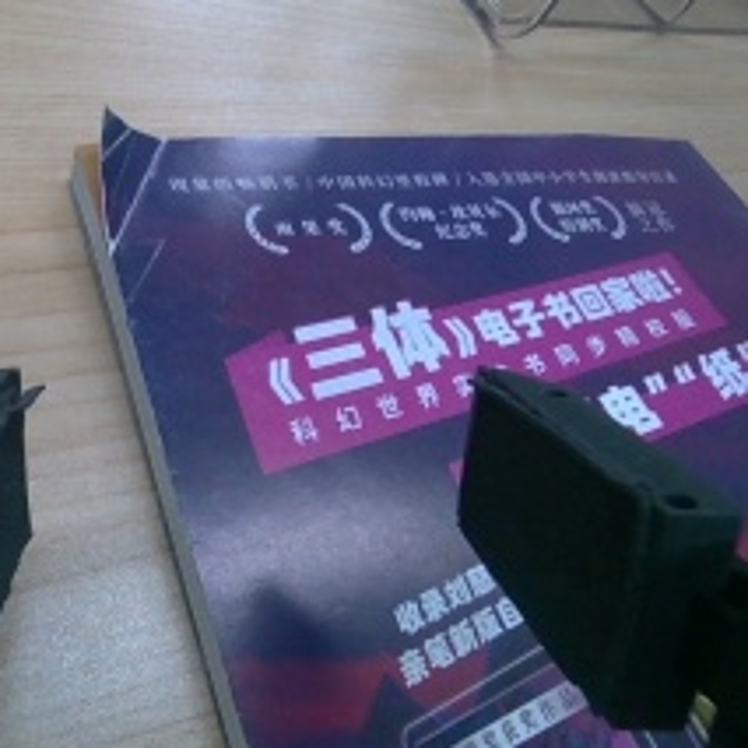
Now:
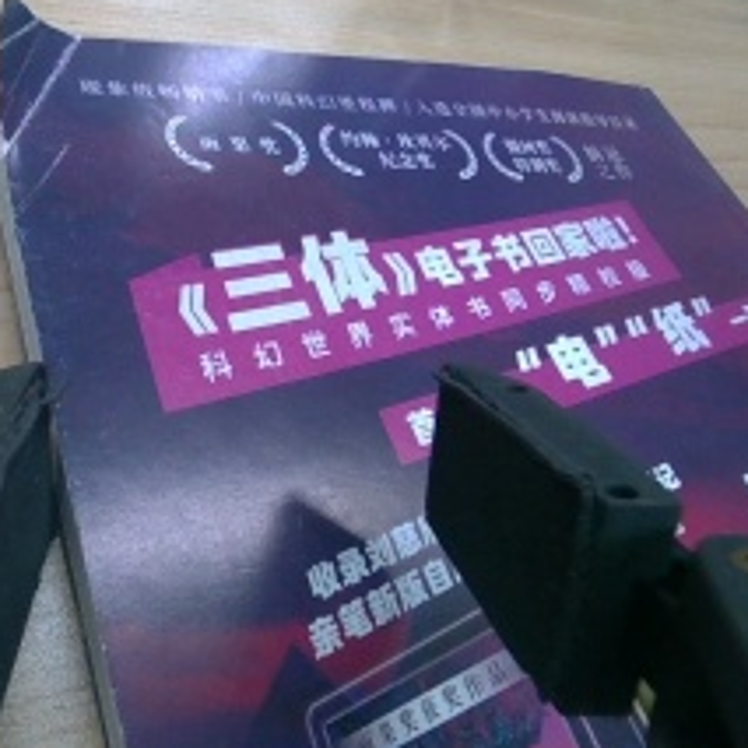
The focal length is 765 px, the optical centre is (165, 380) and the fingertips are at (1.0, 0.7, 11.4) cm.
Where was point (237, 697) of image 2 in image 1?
[341, 720]
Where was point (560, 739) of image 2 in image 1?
out of view
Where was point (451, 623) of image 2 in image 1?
[523, 654]
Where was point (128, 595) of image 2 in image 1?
[244, 633]
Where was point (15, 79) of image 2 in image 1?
[116, 184]
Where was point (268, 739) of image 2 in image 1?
out of view
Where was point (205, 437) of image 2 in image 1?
[299, 494]
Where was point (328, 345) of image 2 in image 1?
[400, 407]
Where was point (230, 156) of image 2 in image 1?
[302, 239]
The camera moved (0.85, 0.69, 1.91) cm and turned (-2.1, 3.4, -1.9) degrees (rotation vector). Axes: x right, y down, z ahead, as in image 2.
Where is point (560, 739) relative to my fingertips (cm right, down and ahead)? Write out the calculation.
Same point in image 1: out of view, so can't triangulate
Depth by eye: about 9.2 cm
Right of the camera = (x - centre x) * depth / focal length = (560 - 165) * 9.2 / 765 = 4.8 cm
Down from the camera = (y - centre y) * depth / focal length = (739 - 380) * 9.2 / 765 = 4.3 cm
From the fingertips = (right, down, depth) - fingertips = (4.8, 4.3, 9.2) - (1.0, 0.7, 11.4) = (3.8, 3.6, -2.2) cm
Would closing now pinch that exact spot? no
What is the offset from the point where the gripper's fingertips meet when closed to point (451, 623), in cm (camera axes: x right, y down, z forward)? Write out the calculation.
Same point in image 1: (523, 654)
Lens distortion: small
Corrected for the turn = (523, 654) rotated by (2.1, -3.4, 1.9) degrees = (457, 627)
Shift in x = 457 - 451 = 6 px, too small to triangulate
Depth by eye: about 9.7 cm
Right of the camera = (x - centre x) * depth / focal length = (451 - 165) * 9.7 / 765 = 3.6 cm
Down from the camera = (y - centre y) * depth / focal length = (623 - 380) * 9.7 / 765 = 3.1 cm
From the fingertips = (right, down, depth) - fingertips = (3.6, 3.1, 9.7) - (1.0, 0.7, 11.4) = (2.6, 2.4, -1.7) cm
Would closing now pinch that exact spot? maybe
